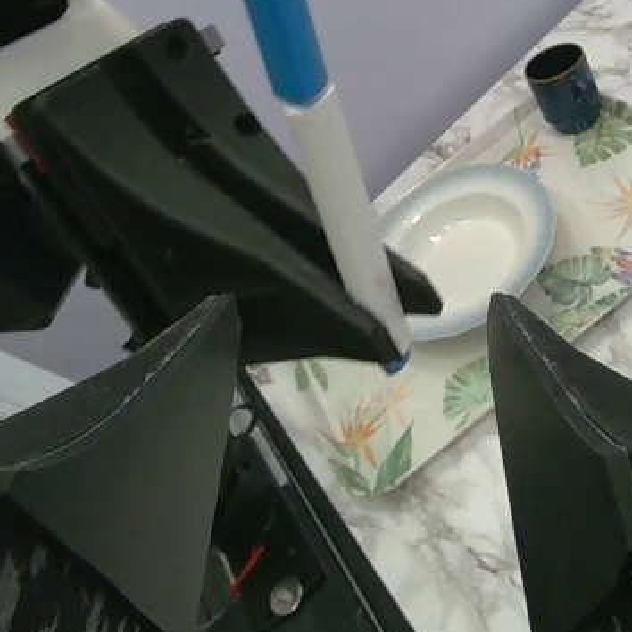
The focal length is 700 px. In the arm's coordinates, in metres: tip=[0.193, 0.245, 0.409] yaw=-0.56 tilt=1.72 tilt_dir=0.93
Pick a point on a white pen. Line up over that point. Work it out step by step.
White pen: at (347, 225)
Spot straight below the gripper: below the image
Offset right in the image: about -0.003 m
Offset up in the image: about 0.025 m
Image right, in the arm's axes = (cos(yaw), sin(yaw)) = (cos(-0.56), sin(-0.56)) = (0.847, -0.531)
Image up, in the arm's axes = (-sin(yaw), cos(yaw)) = (0.531, 0.847)
Move = offset right * image right + offset up * image up = -0.003 * (0.847, -0.531) + 0.025 * (0.531, 0.847) = (0.011, 0.023) m
Target = tip + move = (0.193, 0.245) + (0.011, 0.023) = (0.204, 0.268) m
Length of the move = sqrt(0.011^2 + 0.023^2) = 0.025 m
Lined up to begin with (within 0.02 m)? 0.025 >= 0.02, so no
